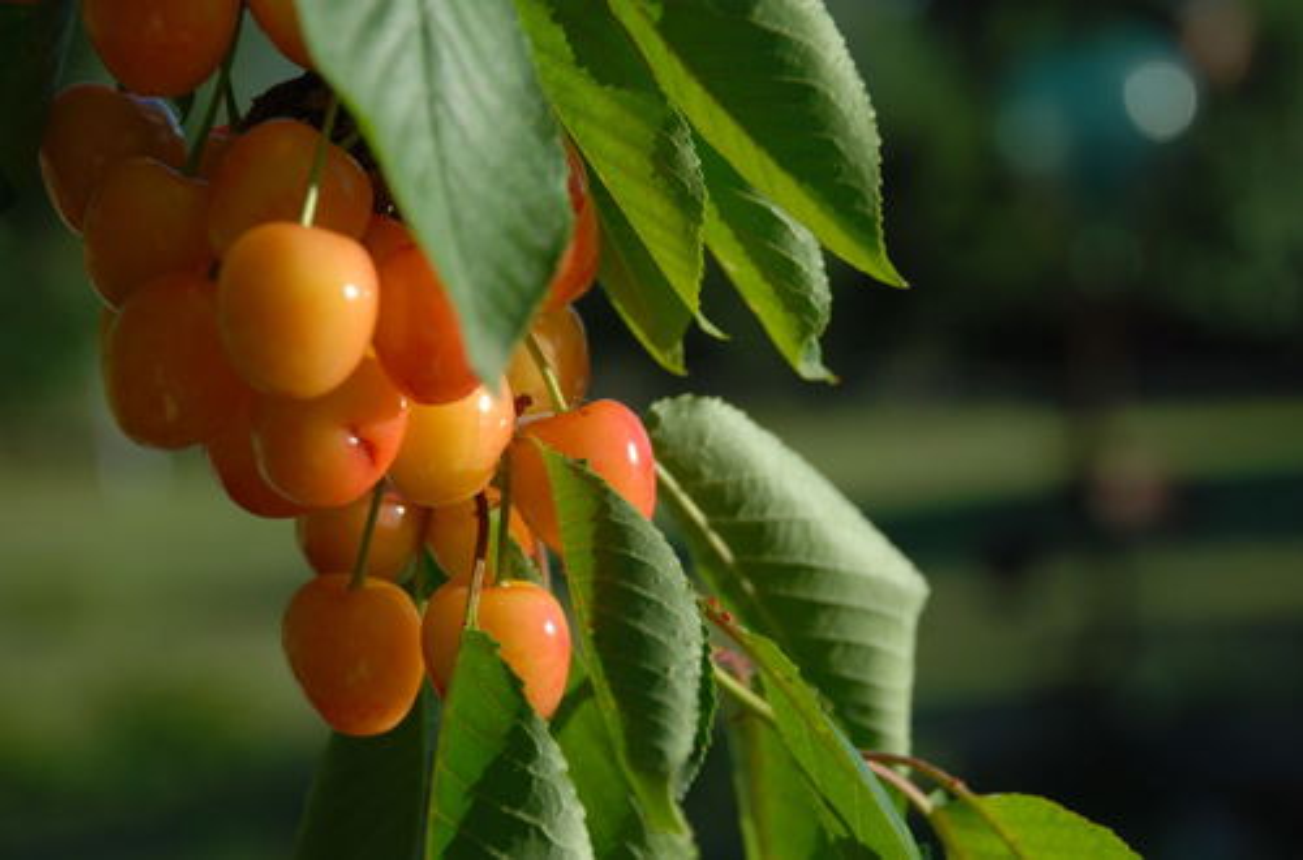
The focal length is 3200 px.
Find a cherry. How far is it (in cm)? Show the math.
Pixel: (295, 308)
Edges: (295, 225), (298, 397)
Size in pixels = √((298 - 295)² + (397 - 225)²) = 172 px
True size ≈ 2.1 cm
Distance = focal length × true size / size in pixels = 3200 × 2.1 / 172 = 39.1 cm
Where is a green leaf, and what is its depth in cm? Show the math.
Pixel: (634, 637)
Edges: (585, 467), (686, 830)
Size in pixels = √((686 - 585)² + (830 - 467)²) = 377 px
True size ≈ 5.1 cm
Distance = focal length × true size / size in pixels = 3200 × 5.1 / 377 = 43.3 cm
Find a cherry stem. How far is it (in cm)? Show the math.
Pixel: (212, 105)
Edges: (188, 175), (243, 16)
Size in pixels = √((243 - 188)² + (175 - 16)²) = 168 px
True size ≈ 2.3 cm
Distance = focal length × true size / size in pixels = 3200 × 2.3 / 168 = 43.8 cm
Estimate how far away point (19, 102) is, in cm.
45.8
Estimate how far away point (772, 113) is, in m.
0.44
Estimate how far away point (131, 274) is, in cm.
42.7
